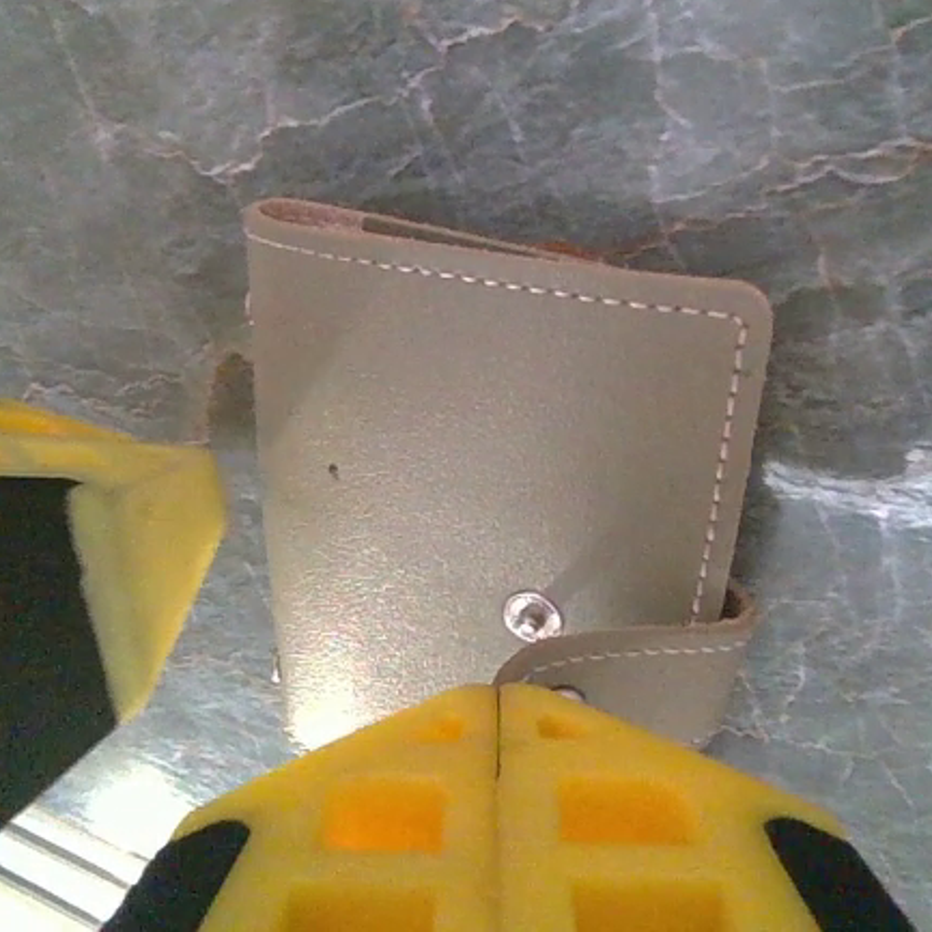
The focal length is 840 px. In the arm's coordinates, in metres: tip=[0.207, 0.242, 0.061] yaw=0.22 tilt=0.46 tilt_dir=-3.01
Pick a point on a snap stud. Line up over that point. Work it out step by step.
Snap stud: pixel (534, 605)
Going straight down, the gripper lands at: (550, 655)
Offset right in the picture ≈ -0.007 m
Offset up in the picture ≈ -0.004 m
Picture right, in the arm's axes = (cos(yaw), sin(yaw)) = (cos(0.22), sin(0.22)) = (0.976, 0.218)
Picture up, in the arm's axes = (-sin(yaw), cos(yaw)) = (-0.218, 0.976)
Move = offset right × picture right + offset up × picture up = -0.007 × (0.976, 0.218) + (-0.004) × (-0.218, 0.976) = (-0.006, -0.005) m
Goal = tip + move = (0.207, 0.242) + (-0.006, -0.005) = (0.201, 0.237) m
Distance to move = √((-0.006)² + (-0.005)²) = 0.008 m
Lined up already (within 0.02 m)? 0.008 < 0.02, so yes
